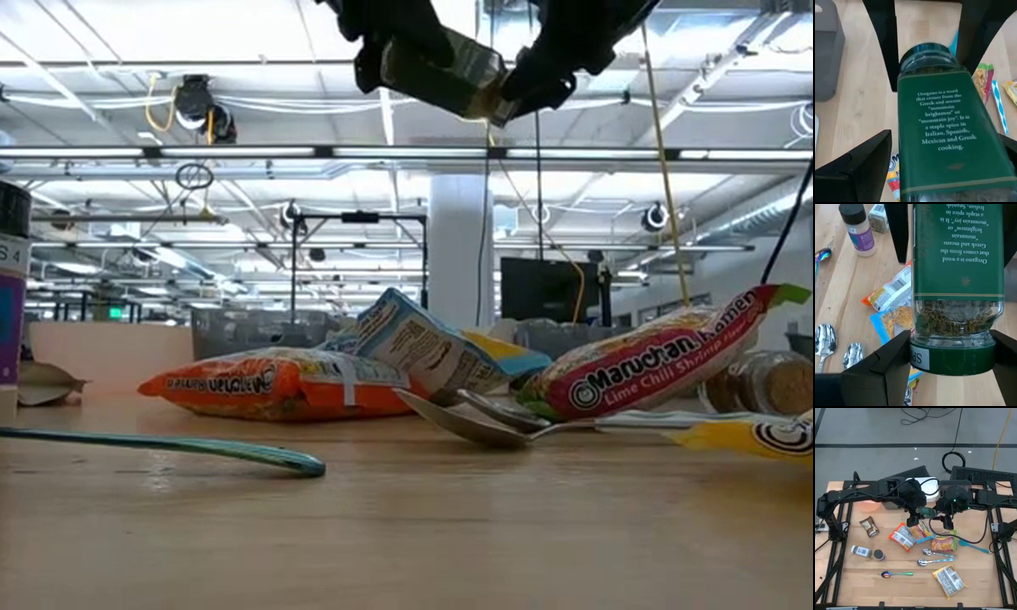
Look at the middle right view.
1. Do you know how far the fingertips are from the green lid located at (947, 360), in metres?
about 0.034 metres
